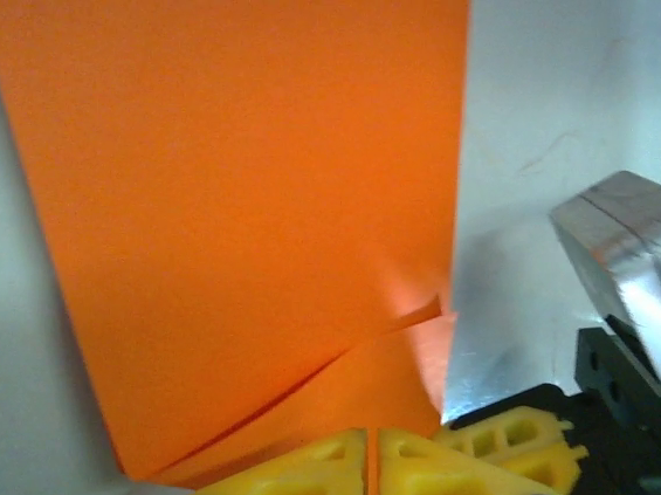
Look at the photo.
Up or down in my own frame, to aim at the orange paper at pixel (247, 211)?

up

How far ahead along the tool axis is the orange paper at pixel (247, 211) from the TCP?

about 1.8 cm

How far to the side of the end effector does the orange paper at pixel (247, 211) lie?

left by 2.5 cm

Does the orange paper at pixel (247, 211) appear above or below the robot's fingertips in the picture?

above

